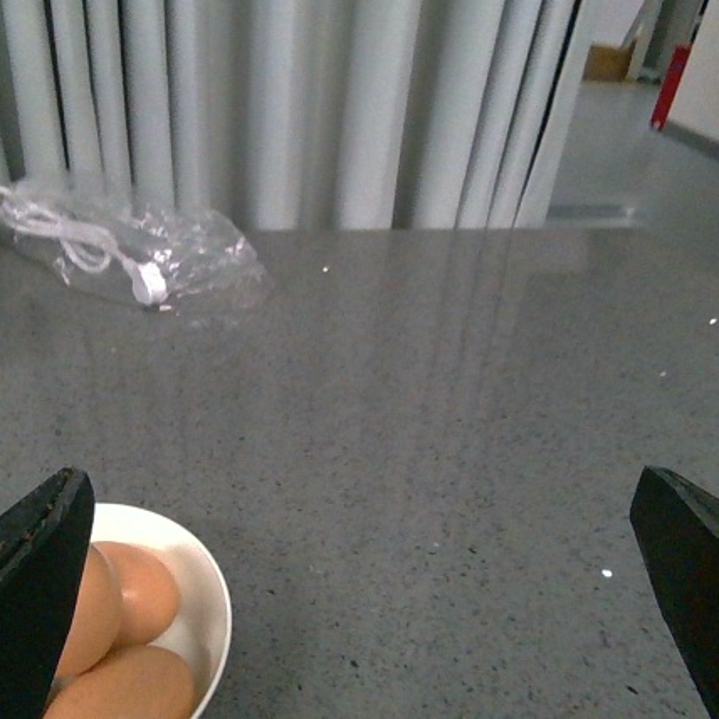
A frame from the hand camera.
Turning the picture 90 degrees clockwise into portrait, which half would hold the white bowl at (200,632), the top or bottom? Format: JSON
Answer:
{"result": "top"}
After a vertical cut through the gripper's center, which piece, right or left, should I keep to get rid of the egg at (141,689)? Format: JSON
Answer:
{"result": "right"}
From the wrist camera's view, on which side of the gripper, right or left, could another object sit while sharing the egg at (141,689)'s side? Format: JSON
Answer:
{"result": "left"}
